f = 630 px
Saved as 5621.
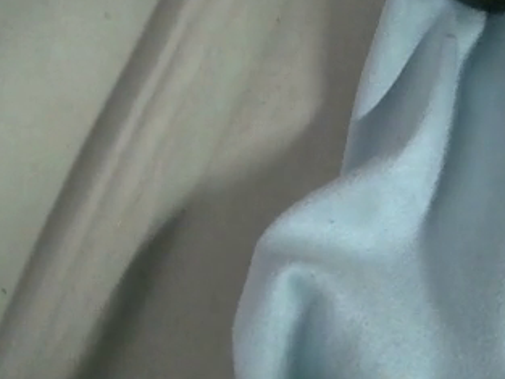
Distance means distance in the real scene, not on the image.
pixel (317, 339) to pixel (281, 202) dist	3.1cm.
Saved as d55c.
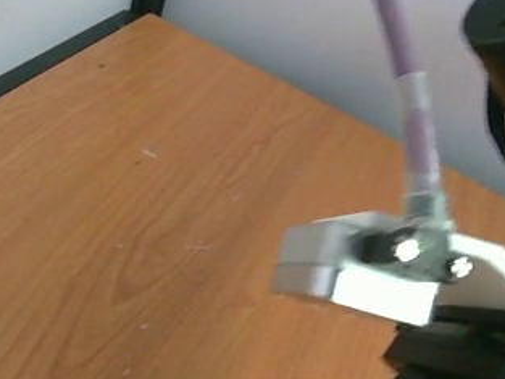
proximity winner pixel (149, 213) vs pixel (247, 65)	Pixel (149, 213).
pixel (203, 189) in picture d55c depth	51.5cm.
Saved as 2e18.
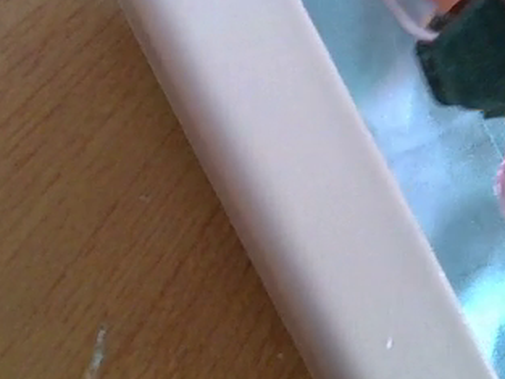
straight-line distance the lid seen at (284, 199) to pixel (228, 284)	6.9cm.
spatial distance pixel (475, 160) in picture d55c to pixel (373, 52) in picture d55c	16.1cm.
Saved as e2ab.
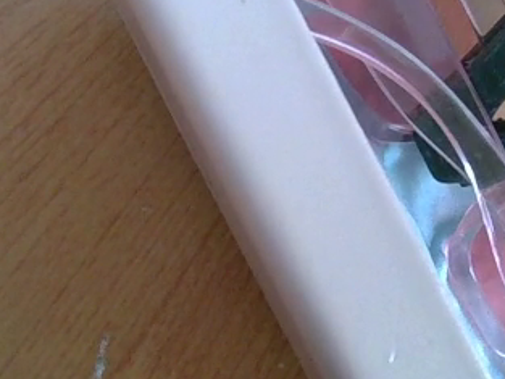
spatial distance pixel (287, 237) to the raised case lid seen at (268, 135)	1.2cm.
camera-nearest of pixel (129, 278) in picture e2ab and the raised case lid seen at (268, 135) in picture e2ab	The raised case lid seen at (268, 135) in picture e2ab.
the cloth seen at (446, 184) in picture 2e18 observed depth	14.6cm.
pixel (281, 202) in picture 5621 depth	11.9cm.
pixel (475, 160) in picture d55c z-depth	68.7cm.
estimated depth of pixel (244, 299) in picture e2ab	13.7cm.
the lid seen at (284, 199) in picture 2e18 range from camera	6.8cm.
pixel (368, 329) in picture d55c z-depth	45.6cm.
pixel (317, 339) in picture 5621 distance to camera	9.5cm.
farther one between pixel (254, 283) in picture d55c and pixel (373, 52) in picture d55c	Pixel (373, 52) in picture d55c.
